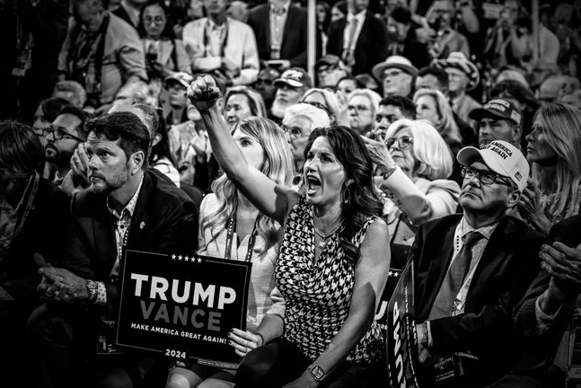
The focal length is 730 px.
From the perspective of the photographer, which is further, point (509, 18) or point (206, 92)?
point (509, 18)

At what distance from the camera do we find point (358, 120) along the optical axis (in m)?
6.40

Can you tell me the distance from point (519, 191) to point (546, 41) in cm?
753

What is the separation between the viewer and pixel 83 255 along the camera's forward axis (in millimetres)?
3902

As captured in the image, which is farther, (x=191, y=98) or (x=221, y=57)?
(x=221, y=57)

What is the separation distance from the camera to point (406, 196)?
13.2 ft

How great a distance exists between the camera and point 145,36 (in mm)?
8027

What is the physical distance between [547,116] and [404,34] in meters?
5.49

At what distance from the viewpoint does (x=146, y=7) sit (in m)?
7.99

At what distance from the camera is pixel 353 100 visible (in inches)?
255

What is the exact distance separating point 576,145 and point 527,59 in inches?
226

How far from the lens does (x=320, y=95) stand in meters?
5.99

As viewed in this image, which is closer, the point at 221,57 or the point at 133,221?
the point at 133,221

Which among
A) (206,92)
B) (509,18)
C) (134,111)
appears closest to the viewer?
(206,92)

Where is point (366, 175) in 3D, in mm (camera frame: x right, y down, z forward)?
(347, -84, 3316)

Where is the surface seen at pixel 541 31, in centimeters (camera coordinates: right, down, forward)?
(356, -230, 1034)

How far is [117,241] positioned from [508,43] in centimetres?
707

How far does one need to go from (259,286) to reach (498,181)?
1273 mm

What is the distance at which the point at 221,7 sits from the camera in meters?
7.84

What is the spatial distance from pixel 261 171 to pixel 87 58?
336 cm

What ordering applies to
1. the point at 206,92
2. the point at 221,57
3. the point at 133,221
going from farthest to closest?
the point at 221,57 > the point at 133,221 > the point at 206,92

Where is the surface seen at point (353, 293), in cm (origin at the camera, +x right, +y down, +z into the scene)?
(27, 43, 316)

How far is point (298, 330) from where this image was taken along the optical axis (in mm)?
3282
